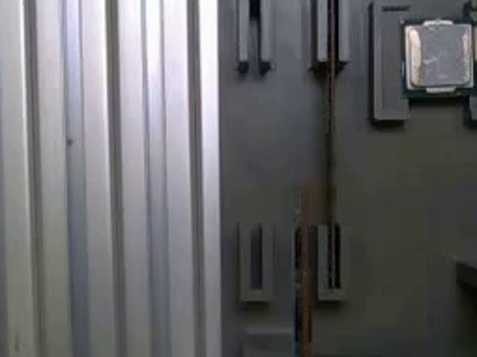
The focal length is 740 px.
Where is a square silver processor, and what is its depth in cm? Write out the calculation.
Pixel: (440, 47)
Edge pixels: (439, 19), (439, 94)
Apparent size = 94 − 19 = 75 px
Real size ≈ 3.5 cm
Distance from the camera = focal length × real size ÷ apparent size = 740 × 3.5 ÷ 75 = 34.5 cm
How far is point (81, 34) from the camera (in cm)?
35.7
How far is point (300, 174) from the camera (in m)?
0.358
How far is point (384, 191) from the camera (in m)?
0.360
